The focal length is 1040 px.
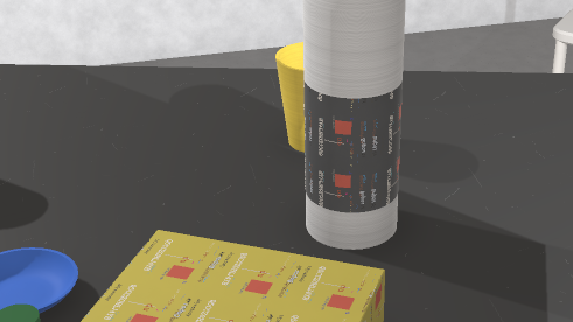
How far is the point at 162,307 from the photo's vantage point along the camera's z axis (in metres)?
0.79

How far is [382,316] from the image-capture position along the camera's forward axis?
0.85m

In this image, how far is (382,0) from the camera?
2.801 ft

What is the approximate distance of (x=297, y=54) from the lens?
113.5cm

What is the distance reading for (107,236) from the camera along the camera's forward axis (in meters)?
0.99

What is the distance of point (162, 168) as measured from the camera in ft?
3.62

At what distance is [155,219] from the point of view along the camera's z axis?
1.01 meters

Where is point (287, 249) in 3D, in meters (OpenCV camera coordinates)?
(0.001, 0.082, 0.964)

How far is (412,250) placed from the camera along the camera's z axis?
37.70 inches

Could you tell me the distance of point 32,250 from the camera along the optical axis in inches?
36.94
